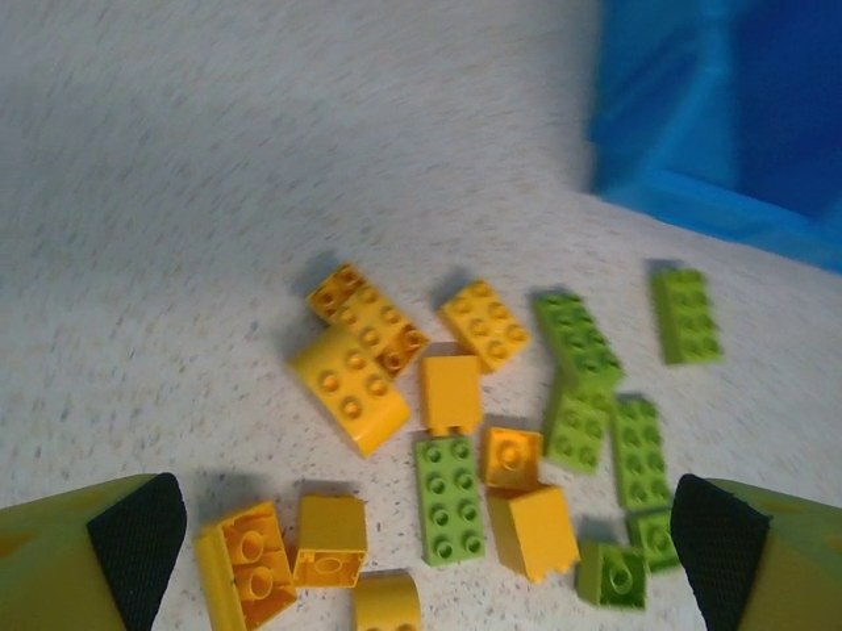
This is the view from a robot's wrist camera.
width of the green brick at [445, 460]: 1.3 in
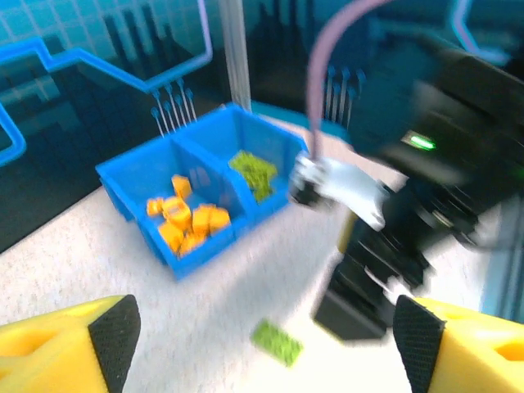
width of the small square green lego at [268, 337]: 1.3 in
